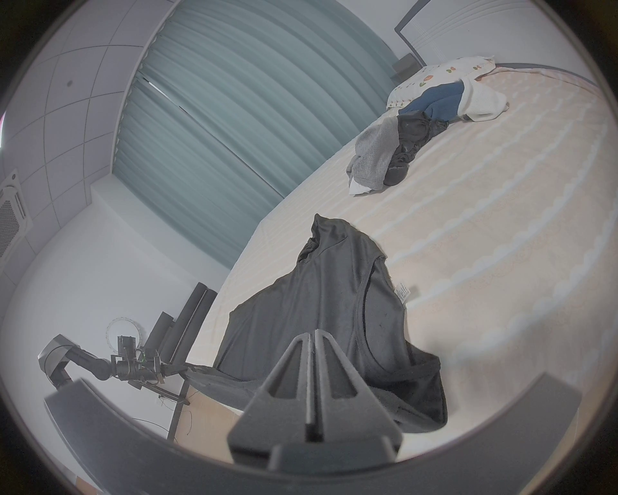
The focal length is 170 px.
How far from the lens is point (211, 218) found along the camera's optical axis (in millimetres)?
2058

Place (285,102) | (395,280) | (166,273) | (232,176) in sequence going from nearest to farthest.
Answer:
(395,280) → (285,102) → (232,176) → (166,273)

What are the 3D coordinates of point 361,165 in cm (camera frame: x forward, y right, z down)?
(35.7, 12.5, -19.3)

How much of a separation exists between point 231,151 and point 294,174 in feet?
2.365

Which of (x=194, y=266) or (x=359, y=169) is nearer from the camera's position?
(x=359, y=169)

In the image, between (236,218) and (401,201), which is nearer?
(401,201)

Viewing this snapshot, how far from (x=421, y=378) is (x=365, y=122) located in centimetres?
173.2

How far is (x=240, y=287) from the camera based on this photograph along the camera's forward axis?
752mm

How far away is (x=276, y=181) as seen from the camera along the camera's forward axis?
5.526 feet

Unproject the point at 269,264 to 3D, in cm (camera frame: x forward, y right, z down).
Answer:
(63.5, -14.9, 6.5)

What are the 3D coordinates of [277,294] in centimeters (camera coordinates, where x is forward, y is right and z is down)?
(43.1, -8.1, 12.2)

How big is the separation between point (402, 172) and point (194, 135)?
204.3 cm

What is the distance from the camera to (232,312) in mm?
605

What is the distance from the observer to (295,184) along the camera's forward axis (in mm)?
1680

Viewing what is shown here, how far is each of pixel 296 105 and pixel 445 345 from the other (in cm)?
175.0

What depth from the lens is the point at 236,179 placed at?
5.588ft

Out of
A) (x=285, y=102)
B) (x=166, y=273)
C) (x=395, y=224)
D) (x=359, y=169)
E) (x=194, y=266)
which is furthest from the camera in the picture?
(x=194, y=266)

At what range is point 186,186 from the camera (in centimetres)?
174.9

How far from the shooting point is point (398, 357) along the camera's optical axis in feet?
0.469

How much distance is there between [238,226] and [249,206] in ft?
1.294

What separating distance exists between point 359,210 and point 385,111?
1.472 metres

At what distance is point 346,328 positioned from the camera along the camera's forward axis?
0.718ft

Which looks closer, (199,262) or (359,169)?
(359,169)
